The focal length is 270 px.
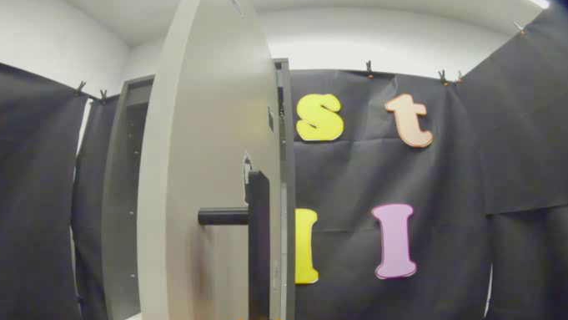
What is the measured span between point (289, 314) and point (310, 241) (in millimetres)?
517

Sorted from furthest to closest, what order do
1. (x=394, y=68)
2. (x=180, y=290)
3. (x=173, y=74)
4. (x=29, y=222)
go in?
(x=394, y=68) > (x=29, y=222) > (x=173, y=74) > (x=180, y=290)

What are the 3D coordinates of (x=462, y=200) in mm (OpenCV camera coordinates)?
(674, 122, 834)

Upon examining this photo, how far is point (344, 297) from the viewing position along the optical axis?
30.67 inches

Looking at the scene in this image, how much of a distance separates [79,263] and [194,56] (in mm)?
1223

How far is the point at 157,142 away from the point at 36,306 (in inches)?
44.95

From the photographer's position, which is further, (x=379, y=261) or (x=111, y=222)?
(x=379, y=261)

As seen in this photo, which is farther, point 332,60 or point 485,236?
point 332,60

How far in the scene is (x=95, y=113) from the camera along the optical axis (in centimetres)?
110.0

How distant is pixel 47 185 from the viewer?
791 mm

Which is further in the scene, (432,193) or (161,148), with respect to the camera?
(432,193)

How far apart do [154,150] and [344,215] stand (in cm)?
86.1

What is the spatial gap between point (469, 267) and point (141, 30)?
2.332 m

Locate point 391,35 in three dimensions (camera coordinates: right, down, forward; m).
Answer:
(0.591, -0.808, 1.241)

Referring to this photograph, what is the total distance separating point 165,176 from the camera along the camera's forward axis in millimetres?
113

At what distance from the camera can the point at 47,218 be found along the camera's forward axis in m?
0.751

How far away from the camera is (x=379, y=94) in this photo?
3.571 feet

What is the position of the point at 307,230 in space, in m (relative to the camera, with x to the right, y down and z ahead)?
(0.084, 0.273, 0.892)

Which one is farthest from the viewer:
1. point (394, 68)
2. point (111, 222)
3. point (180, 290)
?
point (394, 68)

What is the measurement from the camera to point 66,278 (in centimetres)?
73.2

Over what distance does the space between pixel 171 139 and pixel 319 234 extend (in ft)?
2.751

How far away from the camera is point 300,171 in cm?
97.6

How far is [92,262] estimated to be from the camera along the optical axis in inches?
33.26
